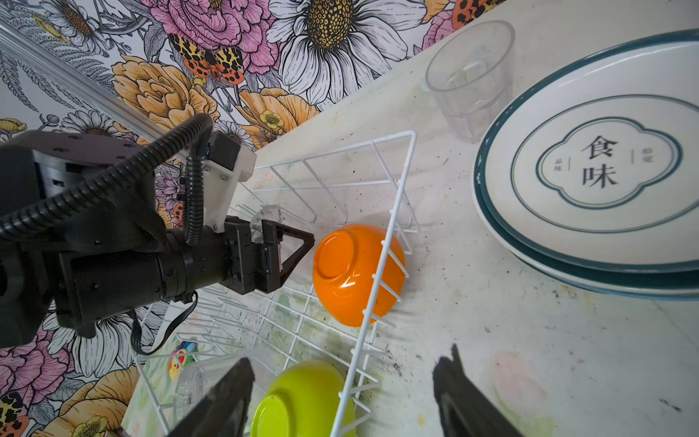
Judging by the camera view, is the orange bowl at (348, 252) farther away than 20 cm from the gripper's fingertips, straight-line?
no
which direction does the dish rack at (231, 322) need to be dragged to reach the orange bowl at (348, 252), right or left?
right
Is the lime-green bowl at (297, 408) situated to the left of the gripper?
yes
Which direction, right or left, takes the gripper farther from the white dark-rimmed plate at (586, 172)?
left
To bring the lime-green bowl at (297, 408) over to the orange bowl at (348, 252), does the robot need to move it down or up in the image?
up
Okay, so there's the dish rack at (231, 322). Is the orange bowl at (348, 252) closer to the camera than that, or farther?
closer
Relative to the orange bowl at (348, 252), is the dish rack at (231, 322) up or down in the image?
down
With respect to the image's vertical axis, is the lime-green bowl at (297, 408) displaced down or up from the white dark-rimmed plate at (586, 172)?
down
